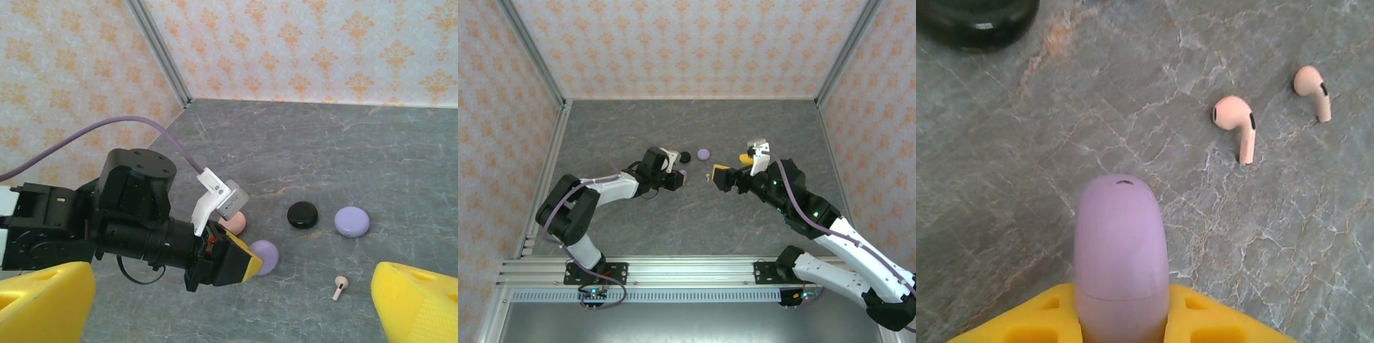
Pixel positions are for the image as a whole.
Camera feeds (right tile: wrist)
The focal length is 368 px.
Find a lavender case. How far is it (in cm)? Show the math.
Location: (1120, 246)
Opposite edges: (1073, 278), (1169, 278)
Size in pixels = 1169 - 1073 = 96 px
Actual size ≈ 1.9 cm
Distance = focal length * actual size / size in pixels = 368 * 1.9 / 96 = 7.3 cm
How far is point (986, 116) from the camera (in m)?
0.133
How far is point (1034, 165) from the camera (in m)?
0.137
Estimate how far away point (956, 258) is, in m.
0.120
